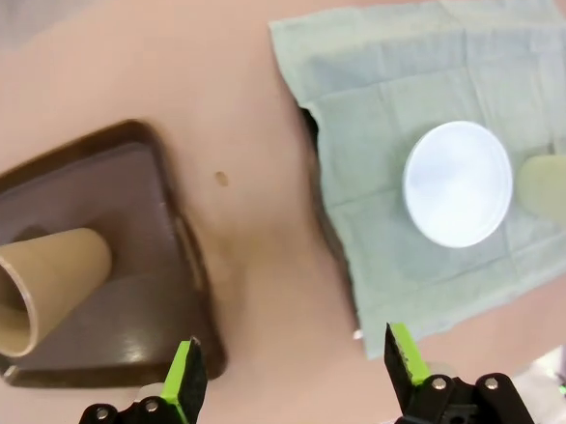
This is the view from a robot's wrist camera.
<question>What distance separates the surface at (378, 313) from the camera? Use a full sentence.</question>
<answer>The surface at (378, 313) sits 33.9 centimetres from the camera.</answer>
<question>Looking at this photo, what's the depth of the surface at (244, 344)? Use a full sentence.</question>
<answer>In this image, the depth of the surface at (244, 344) is roughly 37.4 centimetres.</answer>
<question>Roughly how much farther back than the surface at (432, 377) is the surface at (131, 76)? Use a full sentence.</question>
<answer>The range offset of the surface at (131, 76) beyond the surface at (432, 377) is 22.0 centimetres.</answer>
<question>how far apart the surface at (230, 8) and the surface at (131, 76)
Use a full sentence.</question>
<answer>Going straight from the surface at (230, 8) to the surface at (131, 76) covers 12.5 centimetres.</answer>
